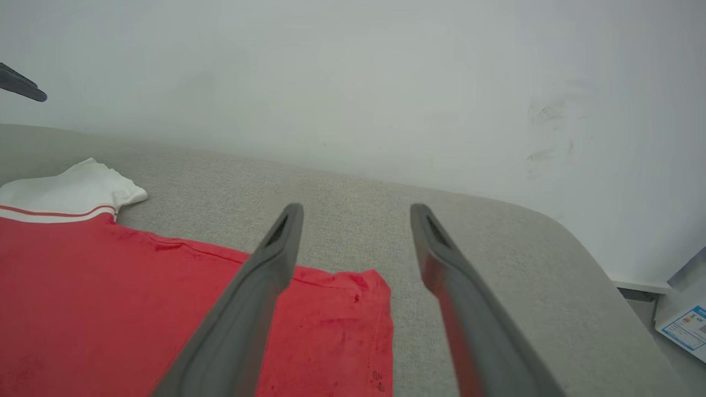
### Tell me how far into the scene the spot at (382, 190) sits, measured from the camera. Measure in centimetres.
About 39.0 cm from the camera.

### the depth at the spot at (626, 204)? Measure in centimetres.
About 54.0 cm from the camera.

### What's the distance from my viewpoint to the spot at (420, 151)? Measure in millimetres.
That's 551 mm.

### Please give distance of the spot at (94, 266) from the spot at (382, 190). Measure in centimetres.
It's about 32.1 cm.

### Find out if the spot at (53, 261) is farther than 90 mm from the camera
yes

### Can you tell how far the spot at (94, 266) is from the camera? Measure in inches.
Somewhere near 8.9 in.

